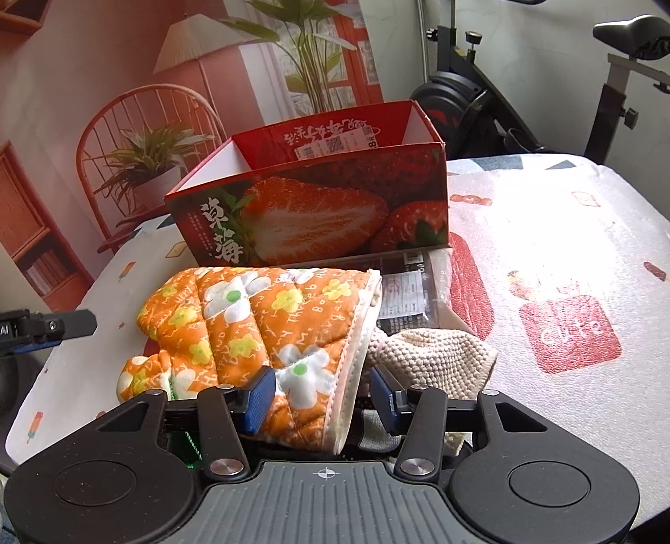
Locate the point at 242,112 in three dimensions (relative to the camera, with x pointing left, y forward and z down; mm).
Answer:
(243, 774, -434)

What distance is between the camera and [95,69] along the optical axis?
0.513m

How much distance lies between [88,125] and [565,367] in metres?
0.997

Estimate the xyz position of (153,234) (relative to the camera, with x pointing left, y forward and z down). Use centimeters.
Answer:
(37.6, 59.9, -8.4)

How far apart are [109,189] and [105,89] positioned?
0.277 m

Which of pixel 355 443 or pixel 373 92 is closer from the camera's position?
pixel 355 443

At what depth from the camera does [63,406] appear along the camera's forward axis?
0.937ft

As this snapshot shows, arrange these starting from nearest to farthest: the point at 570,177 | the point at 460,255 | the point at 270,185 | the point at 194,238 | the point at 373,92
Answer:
the point at 270,185 < the point at 460,255 < the point at 194,238 < the point at 570,177 < the point at 373,92

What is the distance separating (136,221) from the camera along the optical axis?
0.778m

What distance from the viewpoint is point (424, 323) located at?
9.55 inches

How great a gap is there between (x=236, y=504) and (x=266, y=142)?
0.537 m

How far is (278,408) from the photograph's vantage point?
158 mm

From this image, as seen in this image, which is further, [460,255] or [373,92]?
[373,92]

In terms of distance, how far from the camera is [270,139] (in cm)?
50.1

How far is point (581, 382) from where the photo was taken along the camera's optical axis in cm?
19.2

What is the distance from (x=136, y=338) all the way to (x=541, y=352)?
1.474 ft

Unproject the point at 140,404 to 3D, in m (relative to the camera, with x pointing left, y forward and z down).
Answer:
(0.055, 0.074, 0.036)

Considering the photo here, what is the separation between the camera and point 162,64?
602 mm

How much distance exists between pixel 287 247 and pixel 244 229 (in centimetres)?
5.2

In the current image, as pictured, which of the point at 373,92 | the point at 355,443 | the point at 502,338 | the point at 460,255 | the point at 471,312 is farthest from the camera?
the point at 373,92

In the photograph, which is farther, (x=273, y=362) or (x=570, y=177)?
(x=570, y=177)

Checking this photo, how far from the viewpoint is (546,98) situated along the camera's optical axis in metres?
0.851
